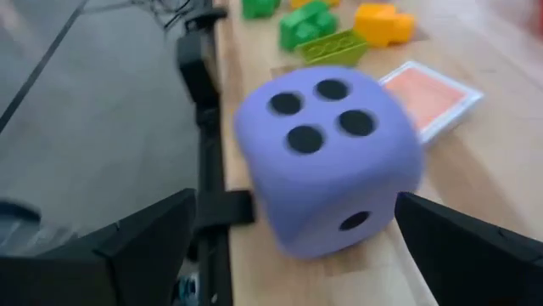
Prompt: Of the purple die at <325, 130> and the card at <436, 99>, is the card at <436, 99> the one that isn't nearer the camera?
Response: Yes.

Prompt: Shifting my gaze from the card at <436, 99> to the purple die at <325, 130> in this shot, do my eyes move right or left?
Response: Left.

Prompt: If a flashlight at the purple die at <325, 130> were aimed straight at the card at <436, 99>, which way across the photo would its beam point, right or left?
Response: Right.

